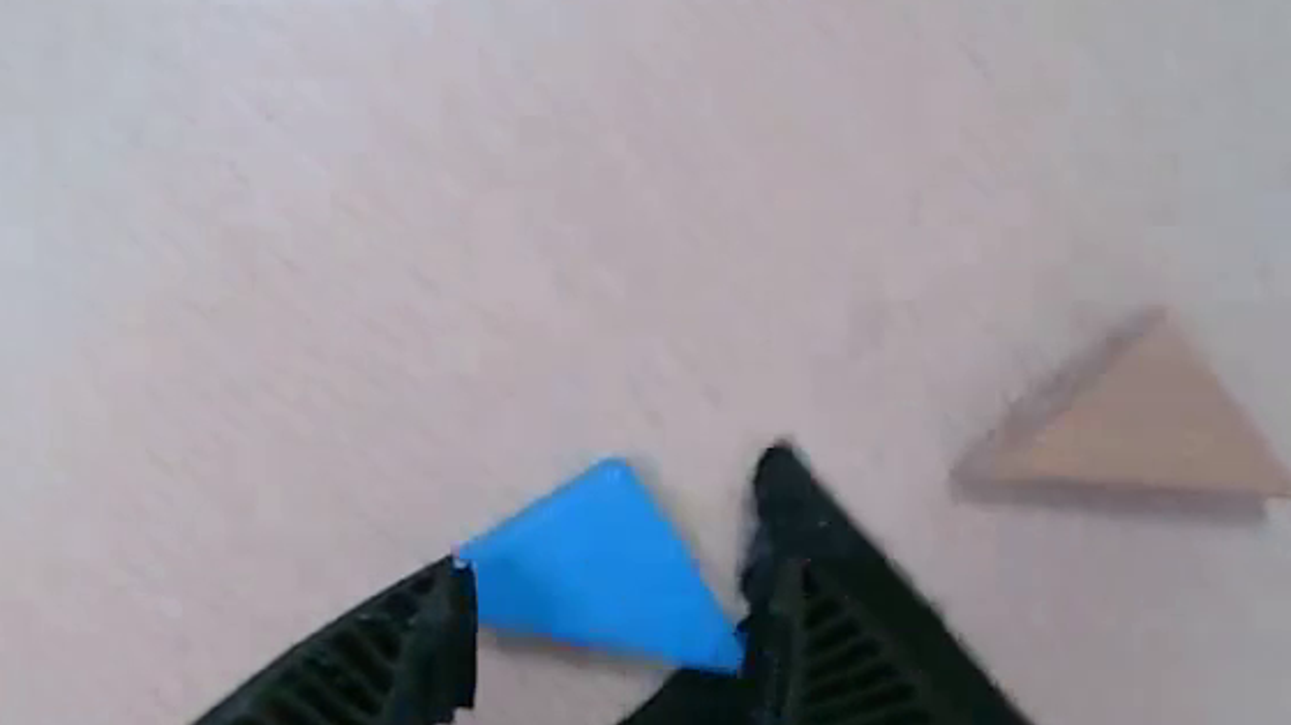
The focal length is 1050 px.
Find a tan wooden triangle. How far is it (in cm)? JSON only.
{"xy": [1155, 423], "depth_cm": 14.4}
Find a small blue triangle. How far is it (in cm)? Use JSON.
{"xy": [590, 569], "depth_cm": 13.7}
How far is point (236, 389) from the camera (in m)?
0.135
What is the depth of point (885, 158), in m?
0.143
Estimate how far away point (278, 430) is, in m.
0.136
